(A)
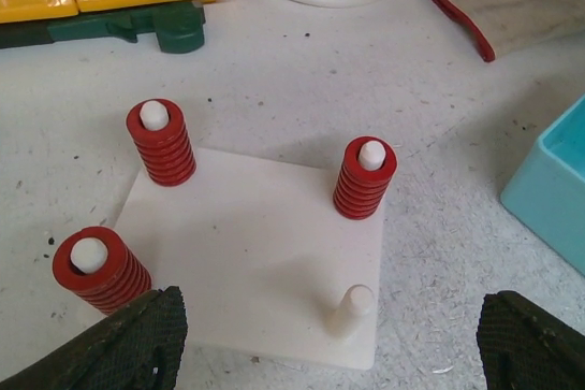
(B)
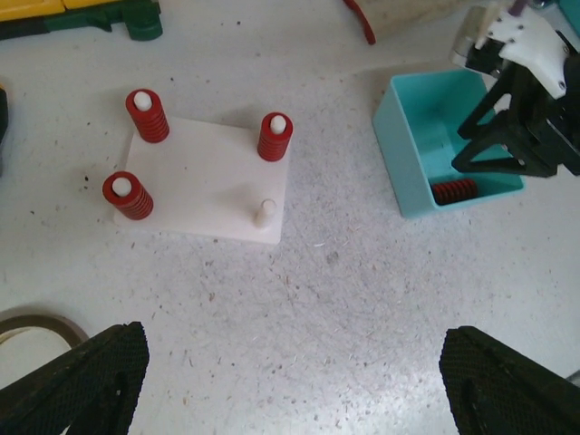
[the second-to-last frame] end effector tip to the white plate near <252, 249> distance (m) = 0.16
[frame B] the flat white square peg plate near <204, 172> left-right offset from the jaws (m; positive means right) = -0.10
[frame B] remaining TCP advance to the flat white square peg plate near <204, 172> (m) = 0.27
